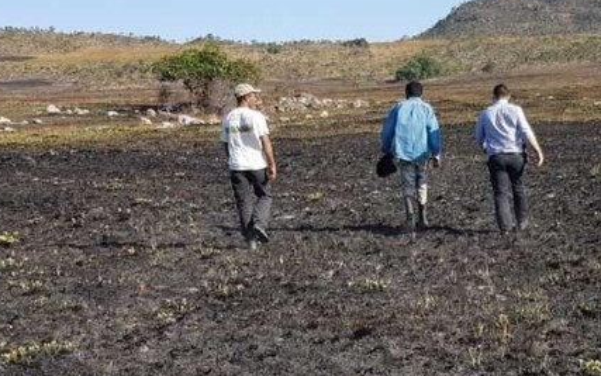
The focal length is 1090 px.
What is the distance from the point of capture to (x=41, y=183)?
24869 mm

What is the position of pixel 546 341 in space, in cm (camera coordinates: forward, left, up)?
(970, -223, -140)

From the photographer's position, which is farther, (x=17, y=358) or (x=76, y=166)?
(x=76, y=166)

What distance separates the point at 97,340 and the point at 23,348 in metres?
0.67

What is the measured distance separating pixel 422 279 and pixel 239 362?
11.7ft

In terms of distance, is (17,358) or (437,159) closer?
(17,358)

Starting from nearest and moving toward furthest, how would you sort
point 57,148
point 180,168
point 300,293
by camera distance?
point 300,293, point 180,168, point 57,148

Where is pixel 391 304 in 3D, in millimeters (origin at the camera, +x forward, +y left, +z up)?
(11491, -967, -1235)

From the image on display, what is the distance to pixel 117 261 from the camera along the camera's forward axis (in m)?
14.9

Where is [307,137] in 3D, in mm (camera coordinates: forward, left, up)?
(40741, -289, 1880)

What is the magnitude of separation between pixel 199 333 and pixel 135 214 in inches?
334

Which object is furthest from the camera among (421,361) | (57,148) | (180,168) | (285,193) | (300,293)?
(57,148)

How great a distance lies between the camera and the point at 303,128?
46.6m

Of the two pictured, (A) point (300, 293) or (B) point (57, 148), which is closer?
(A) point (300, 293)

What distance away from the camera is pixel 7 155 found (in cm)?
3557

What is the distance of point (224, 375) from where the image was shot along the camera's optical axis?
946 cm

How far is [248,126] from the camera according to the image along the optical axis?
14.6 m

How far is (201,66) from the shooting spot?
62836mm

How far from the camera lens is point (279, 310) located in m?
11.6

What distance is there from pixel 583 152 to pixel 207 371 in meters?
20.1

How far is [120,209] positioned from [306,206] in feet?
10.7

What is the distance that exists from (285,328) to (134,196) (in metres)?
11.5

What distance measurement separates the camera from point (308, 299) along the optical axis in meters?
12.0
